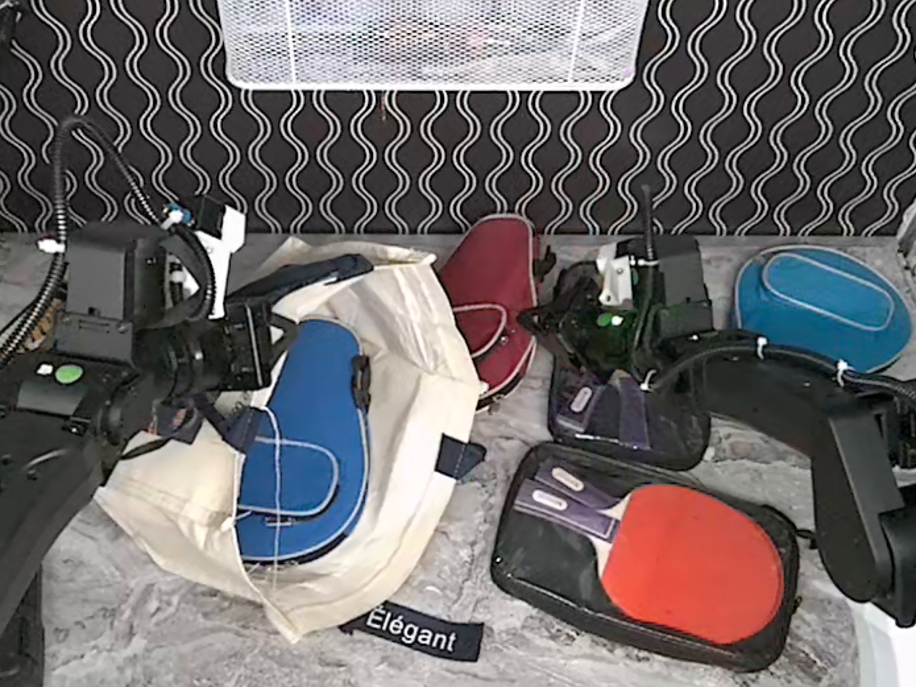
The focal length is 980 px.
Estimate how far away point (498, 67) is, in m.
0.918
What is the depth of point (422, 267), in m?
0.871
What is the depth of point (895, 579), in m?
0.585
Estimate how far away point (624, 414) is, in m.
1.050
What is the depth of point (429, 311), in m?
0.906
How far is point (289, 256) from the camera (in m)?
1.053
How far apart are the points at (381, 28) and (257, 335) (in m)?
0.406
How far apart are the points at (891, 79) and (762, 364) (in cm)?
53.7
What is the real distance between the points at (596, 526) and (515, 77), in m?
0.434
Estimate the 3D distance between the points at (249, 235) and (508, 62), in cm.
32.6
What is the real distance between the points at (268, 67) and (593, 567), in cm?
56.2
